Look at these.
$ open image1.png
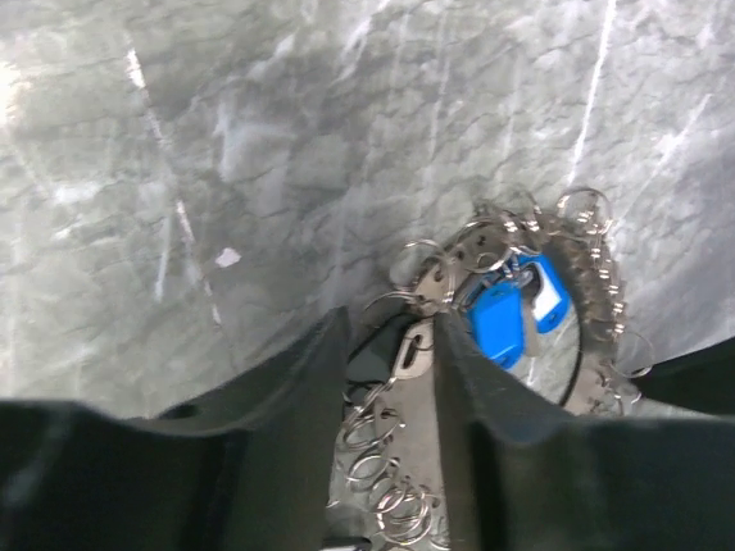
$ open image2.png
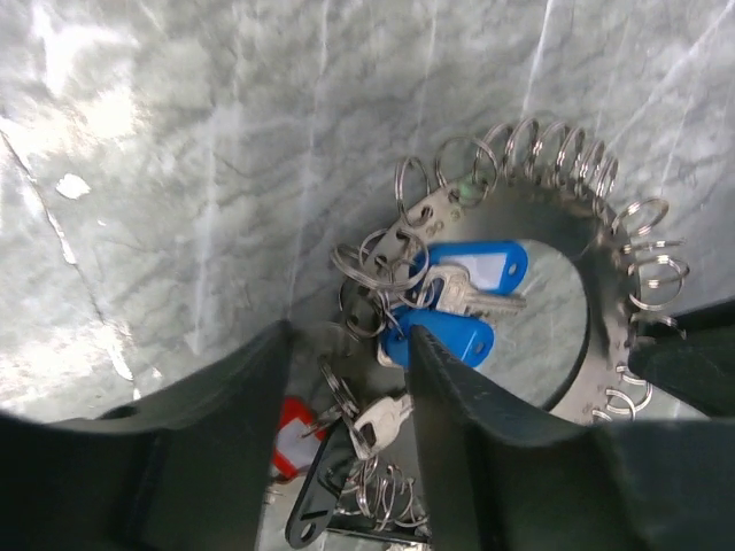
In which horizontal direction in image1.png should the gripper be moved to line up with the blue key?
right
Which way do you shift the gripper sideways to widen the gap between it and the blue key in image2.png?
left
